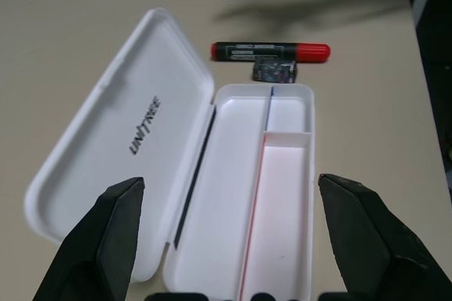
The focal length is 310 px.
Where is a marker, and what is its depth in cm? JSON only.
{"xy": [301, 52], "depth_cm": 32.2}
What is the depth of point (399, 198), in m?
0.210
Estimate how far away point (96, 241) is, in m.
0.082
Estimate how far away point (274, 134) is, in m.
0.251
